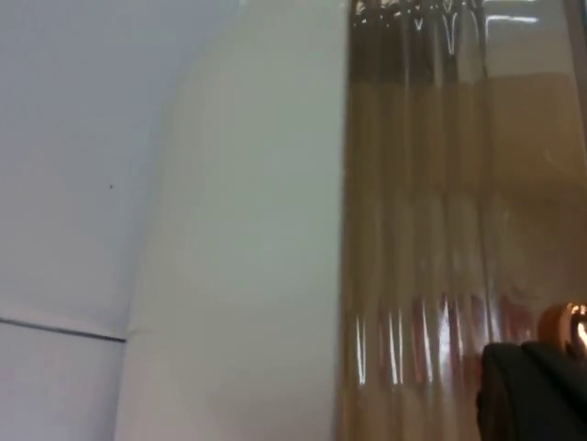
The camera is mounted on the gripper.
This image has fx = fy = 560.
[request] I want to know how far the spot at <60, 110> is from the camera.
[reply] 389 millimetres
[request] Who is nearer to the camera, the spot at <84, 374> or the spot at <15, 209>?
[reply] the spot at <15, 209>
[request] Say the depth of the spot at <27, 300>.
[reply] 386 millimetres
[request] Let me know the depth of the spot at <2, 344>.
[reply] 373 millimetres
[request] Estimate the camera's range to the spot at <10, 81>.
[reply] 351 millimetres
